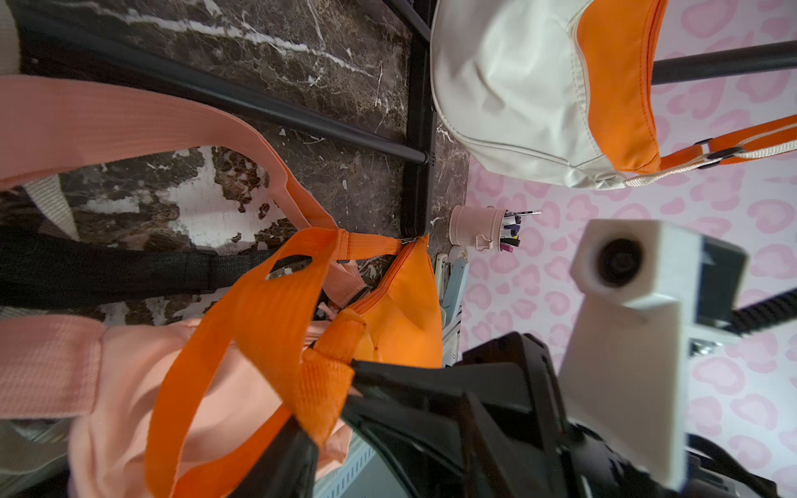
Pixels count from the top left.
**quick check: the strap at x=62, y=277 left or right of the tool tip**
Left

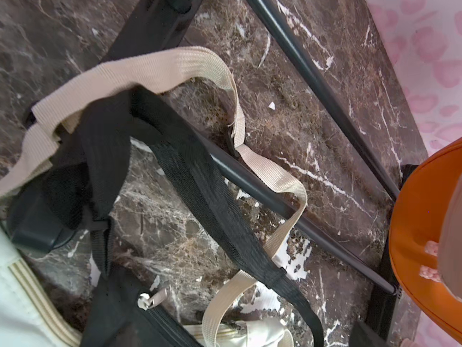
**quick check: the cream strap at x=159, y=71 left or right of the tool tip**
Left

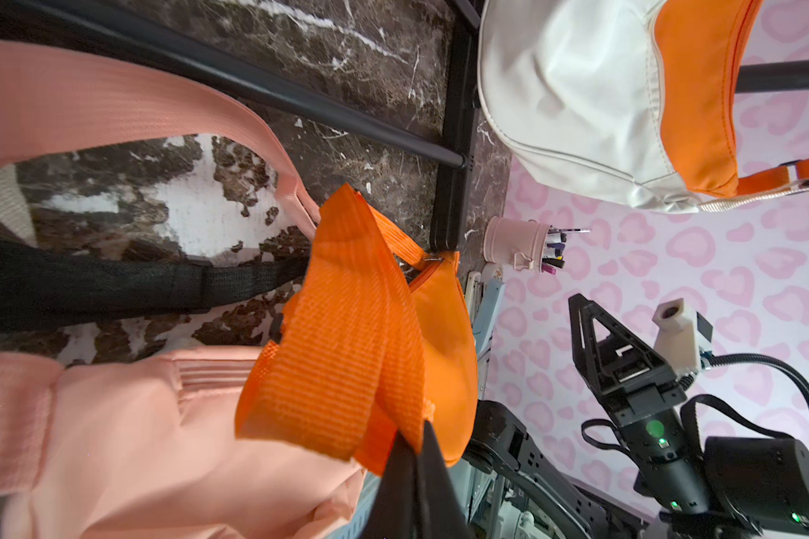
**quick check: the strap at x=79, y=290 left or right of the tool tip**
Left

